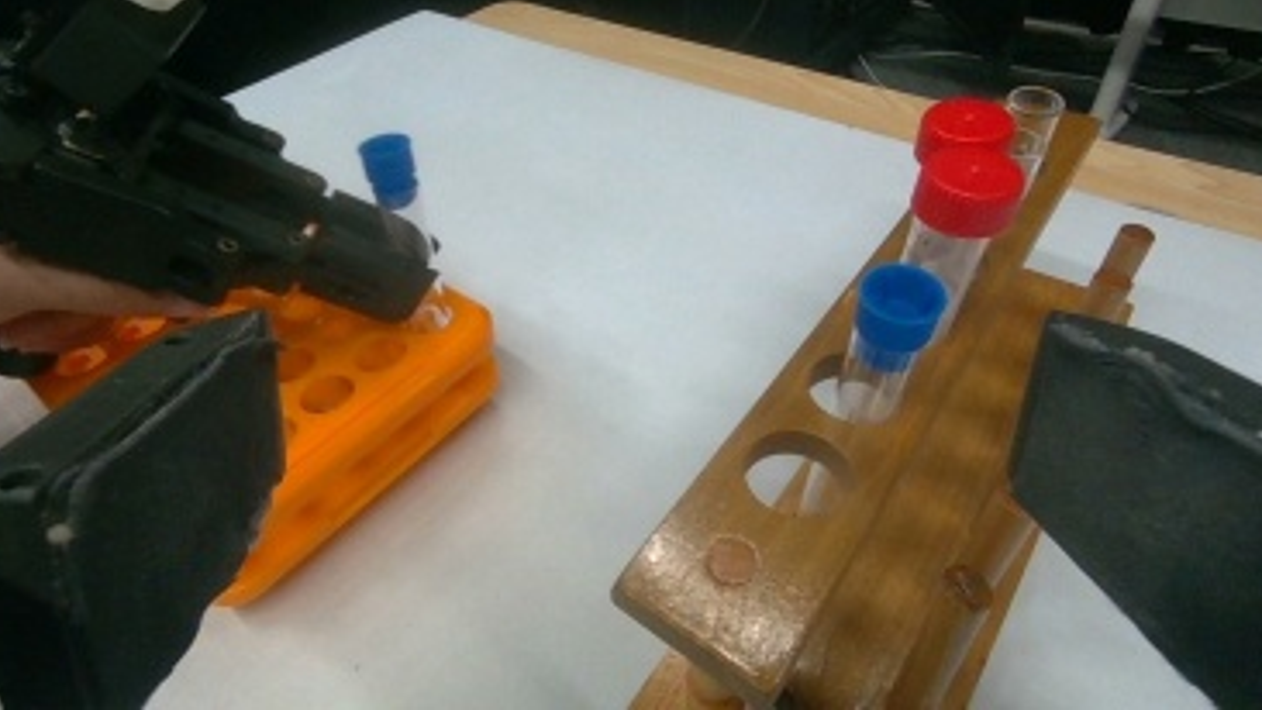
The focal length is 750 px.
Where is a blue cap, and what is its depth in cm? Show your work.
Location: (901, 291)
Edge pixels: (884, 351), (912, 266)
Apparent size = √((912 - 884)² + (351 - 266)²) = 89 px
True size ≈ 1.9 cm
Distance = focal length · true size / apparent size = 750 · 1.9 / 89 = 16.0 cm
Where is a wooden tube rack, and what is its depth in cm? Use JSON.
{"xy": [825, 604], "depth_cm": 14.2}
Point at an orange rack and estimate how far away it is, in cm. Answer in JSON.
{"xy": [384, 384], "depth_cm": 24.4}
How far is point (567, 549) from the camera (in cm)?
24.7
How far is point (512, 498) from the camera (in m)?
0.264
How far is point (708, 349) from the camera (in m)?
0.310
